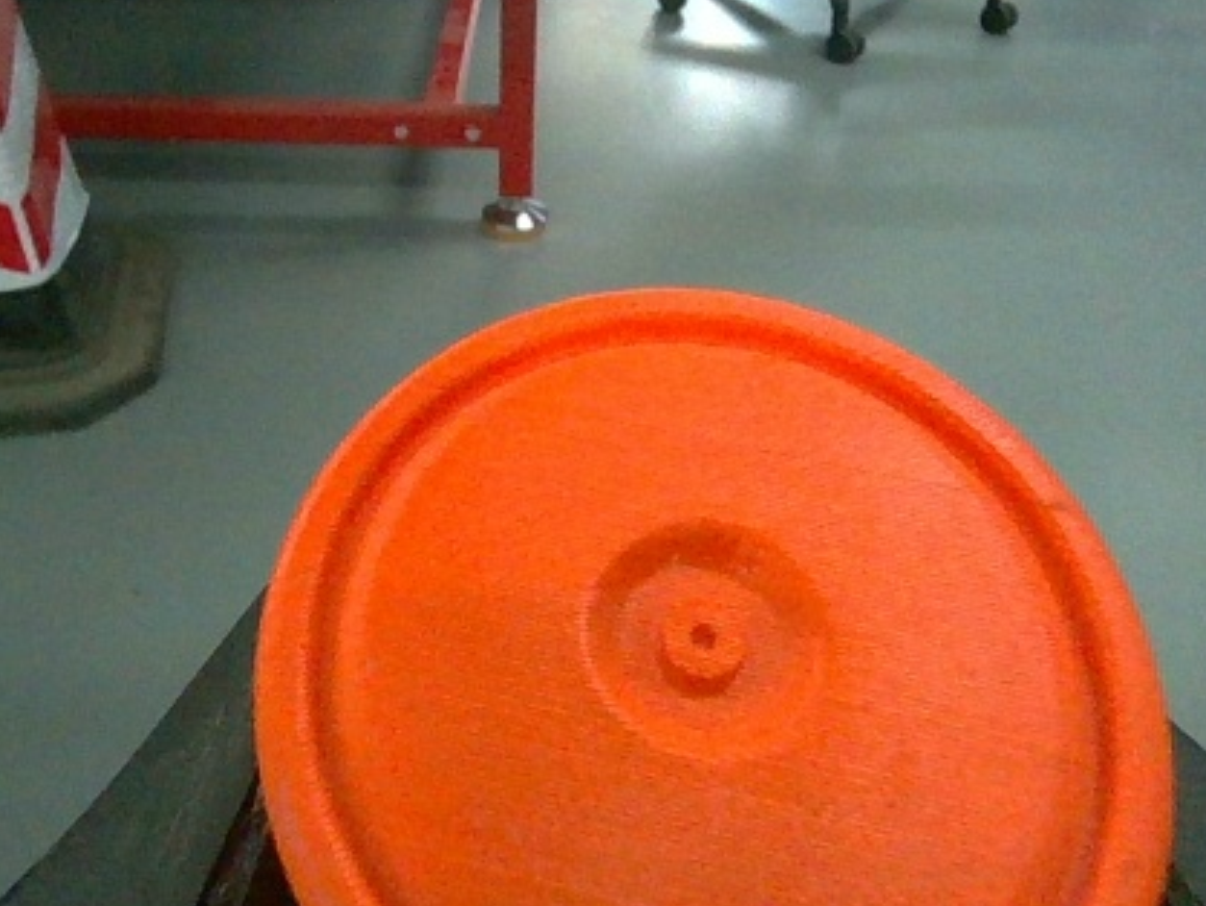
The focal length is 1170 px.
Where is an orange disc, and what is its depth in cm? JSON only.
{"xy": [693, 641], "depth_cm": 6.4}
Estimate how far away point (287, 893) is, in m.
0.066
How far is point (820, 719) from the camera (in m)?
0.063
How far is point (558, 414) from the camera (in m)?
0.068
